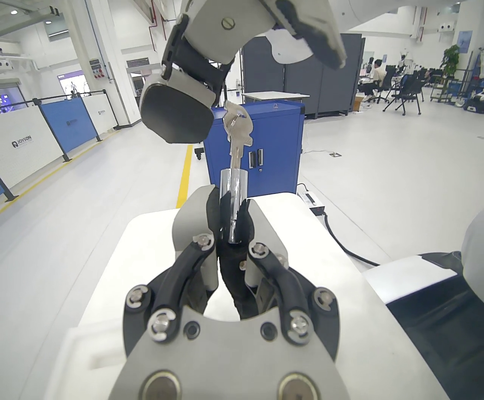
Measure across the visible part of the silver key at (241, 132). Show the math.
Physical size ≈ 1.8 cm
Edges: (227, 135), (252, 131)
Apparent size = √((252 − 227)² + (135 − 131)²) = 25 px
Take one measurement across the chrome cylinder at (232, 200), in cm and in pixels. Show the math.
Physical size ≈ 4.8 cm
Edges: (231, 243), (234, 168)
Apparent size = √((234 − 231)² + (243 − 168)²) = 75 px
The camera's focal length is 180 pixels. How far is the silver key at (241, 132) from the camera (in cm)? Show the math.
Distance from the camera = focal length × physical size / apparent size = 180 × 1.8 / 25 = 13.0 cm
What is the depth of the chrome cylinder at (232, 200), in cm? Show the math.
Distance from the camera = focal length × physical size / apparent size = 180 × 4.8 / 75 = 11.5 cm
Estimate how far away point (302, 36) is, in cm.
9.7
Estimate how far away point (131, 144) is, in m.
3.931
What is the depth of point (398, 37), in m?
4.844
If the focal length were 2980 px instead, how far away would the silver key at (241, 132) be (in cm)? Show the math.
Distance from the camera = focal length × physical size / apparent size = 2980 × 1.8 / 25 = 214.6 cm
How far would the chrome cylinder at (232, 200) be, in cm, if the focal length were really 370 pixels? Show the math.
Distance from the camera = focal length × physical size / apparent size = 370 × 4.8 / 75 = 23.7 cm
